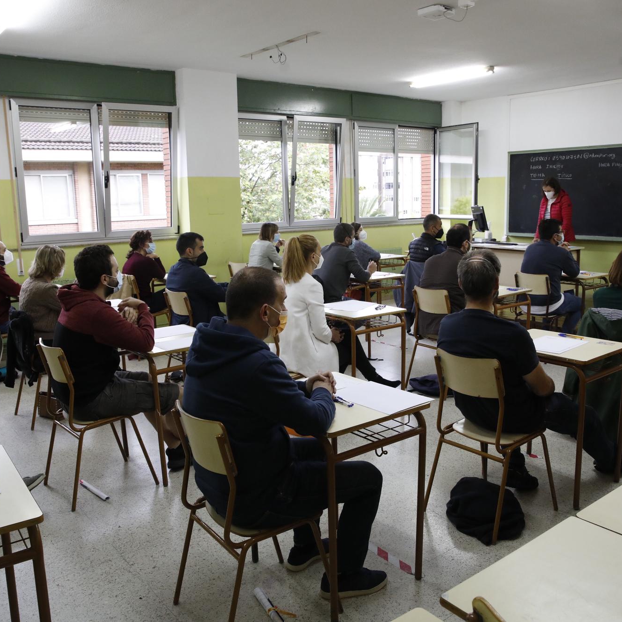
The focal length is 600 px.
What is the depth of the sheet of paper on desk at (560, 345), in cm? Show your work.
Edges: (533, 341), (586, 341)
Physical span ≈ 26.7 cm
Span in the image = 586 − 533 = 53 px
Depth = focal length × physical span / span in the image = 600 × 26.7 / 53 = 302.3 cm
